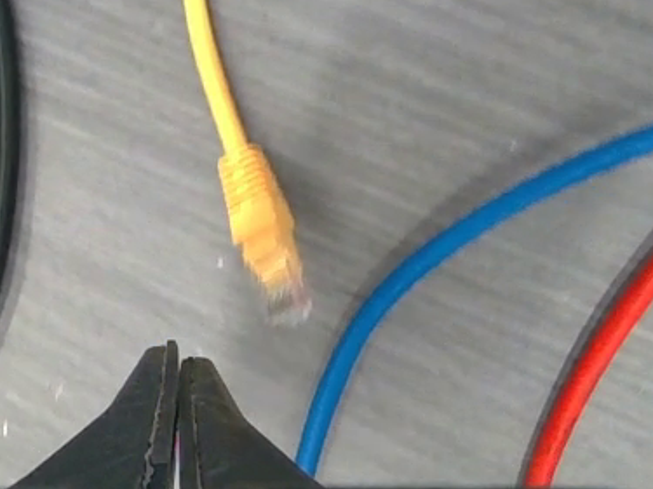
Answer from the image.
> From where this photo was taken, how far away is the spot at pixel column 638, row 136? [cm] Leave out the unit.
18.4
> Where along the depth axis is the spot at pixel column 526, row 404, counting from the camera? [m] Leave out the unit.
0.198
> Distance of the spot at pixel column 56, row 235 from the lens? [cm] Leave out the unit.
20.5
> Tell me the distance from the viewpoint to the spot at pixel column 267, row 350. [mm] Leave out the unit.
203
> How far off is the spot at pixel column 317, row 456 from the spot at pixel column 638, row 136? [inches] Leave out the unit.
4.3
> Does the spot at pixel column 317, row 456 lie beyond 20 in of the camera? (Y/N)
N
